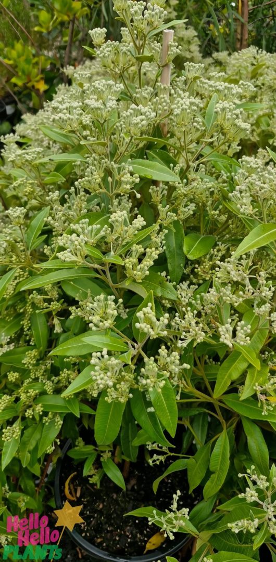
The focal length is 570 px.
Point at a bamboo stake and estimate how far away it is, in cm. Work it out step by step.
Position in the image: (166, 68)
Edge pixels: (164, 136), (167, 29)
Apparent size = sqrt((167 - 164)^2 + (136 - 29)^2) = 107 px
Actual size: about 15.2 cm
Depth = focal length * actual size / apparent size = 570 * 15.2 / 107 = 81.0 cm
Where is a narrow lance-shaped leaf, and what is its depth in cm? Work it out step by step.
Position in the image: (218, 466)
Edge pixels: (207, 499), (225, 429)
Apparent size = sqrt((225 - 207)^2 + (499 - 429)^2) = 72 px
Actual size: about 9.6 cm
Depth = focal length * actual size / apparent size = 570 * 9.6 / 72 = 76.0 cm
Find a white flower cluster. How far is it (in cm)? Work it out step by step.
Position in the image: (111, 377)
Edge pixels: (93, 353), (126, 400)
Apparent size = sqrt((126 - 93)^2 + (400 - 353)^2) = 57 px
Actual size: about 6.6 cm
Depth = focal length * actual size / apparent size = 570 * 6.6 / 57 = 66.0 cm
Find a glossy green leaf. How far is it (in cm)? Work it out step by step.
Position in the image: (89, 344)
Edge pixels: (52, 350), (123, 341)
Apparent size = sqrt((123 - 52)^2 + (350 - 341)^2) = 72 px
Actual size: about 8.5 cm
Depth = focal length * actual size / apparent size = 570 * 8.5 / 72 = 67.3 cm
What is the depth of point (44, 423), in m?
0.854
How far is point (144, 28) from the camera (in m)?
0.760
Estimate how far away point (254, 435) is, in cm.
75.0
